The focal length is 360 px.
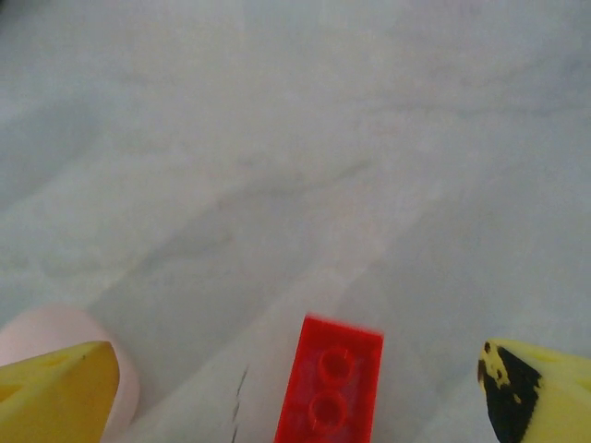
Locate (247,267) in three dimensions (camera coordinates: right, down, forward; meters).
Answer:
(-0.022, 0.022, 0.182)

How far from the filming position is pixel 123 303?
17.0cm

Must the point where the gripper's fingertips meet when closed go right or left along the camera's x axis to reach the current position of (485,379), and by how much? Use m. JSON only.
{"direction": "right", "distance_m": 0.047}

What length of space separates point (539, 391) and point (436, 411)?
0.294 feet

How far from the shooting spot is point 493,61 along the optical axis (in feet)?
0.94

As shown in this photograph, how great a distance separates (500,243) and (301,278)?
0.11 metres

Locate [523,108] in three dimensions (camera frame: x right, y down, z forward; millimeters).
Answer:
(165, -81, 256)

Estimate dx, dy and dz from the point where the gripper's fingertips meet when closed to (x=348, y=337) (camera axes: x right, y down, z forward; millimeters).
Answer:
(21, 9, 47)

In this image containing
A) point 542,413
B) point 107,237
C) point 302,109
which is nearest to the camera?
point 542,413

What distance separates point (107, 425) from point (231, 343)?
5.4 cm

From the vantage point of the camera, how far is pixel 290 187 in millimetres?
211

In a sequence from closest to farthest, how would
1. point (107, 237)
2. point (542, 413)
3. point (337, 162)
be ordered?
point (542, 413)
point (107, 237)
point (337, 162)

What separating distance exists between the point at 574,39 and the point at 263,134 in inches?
11.35

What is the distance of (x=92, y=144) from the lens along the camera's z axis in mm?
226

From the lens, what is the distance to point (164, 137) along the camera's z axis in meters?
0.23

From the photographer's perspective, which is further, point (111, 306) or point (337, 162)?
point (337, 162)

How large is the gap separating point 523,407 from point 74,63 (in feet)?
1.08

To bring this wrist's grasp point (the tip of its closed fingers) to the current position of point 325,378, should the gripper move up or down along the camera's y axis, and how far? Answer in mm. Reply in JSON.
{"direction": "down", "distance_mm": 22}

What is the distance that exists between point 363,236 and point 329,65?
0.15 meters

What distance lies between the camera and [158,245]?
0.615 ft

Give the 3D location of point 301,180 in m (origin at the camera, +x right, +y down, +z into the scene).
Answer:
(0.006, -0.025, 0.214)

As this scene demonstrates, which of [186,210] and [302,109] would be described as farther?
[302,109]

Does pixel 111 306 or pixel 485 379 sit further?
pixel 111 306

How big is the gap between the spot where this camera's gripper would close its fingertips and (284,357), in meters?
0.07

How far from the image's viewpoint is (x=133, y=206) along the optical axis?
20.0 centimetres

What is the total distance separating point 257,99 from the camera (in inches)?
9.96

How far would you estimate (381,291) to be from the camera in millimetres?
177
